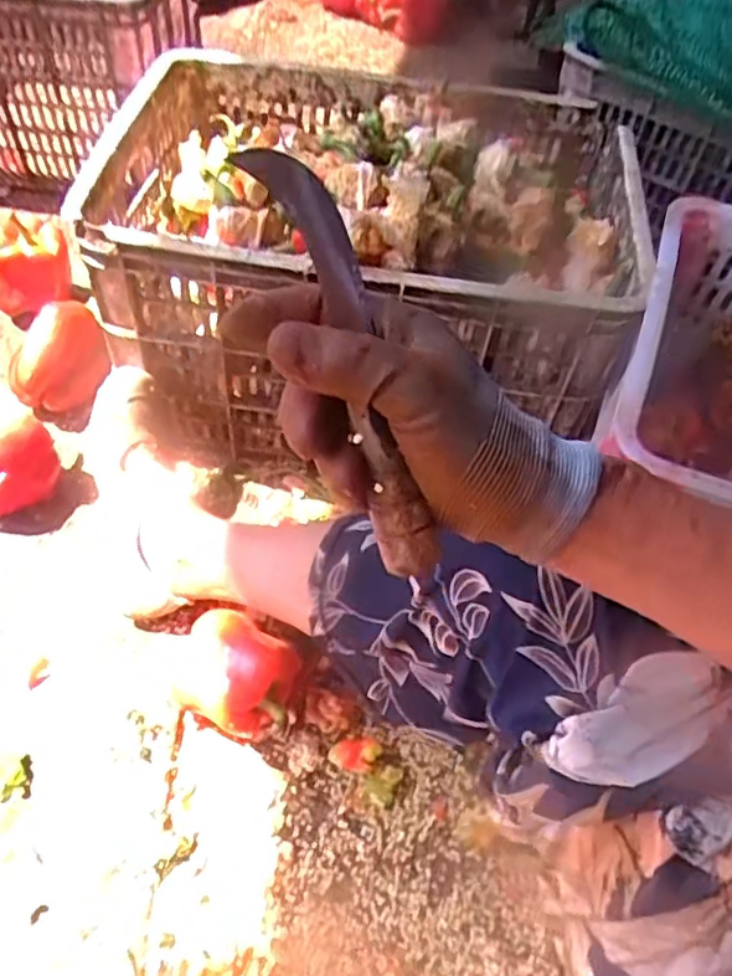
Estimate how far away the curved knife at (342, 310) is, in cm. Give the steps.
Opposite edges: (267, 147), (429, 574)
Real size parallel to the image plane ≈ 18.5 cm
Apparent size = sqrt((429 - 267)^2 + (574 - 147)^2) = 457 px
Focal length ≈ 740 px
Distance from the camera = focal length * real size / apparent size = 740 * 18.5 / 457 = 30.0 cm
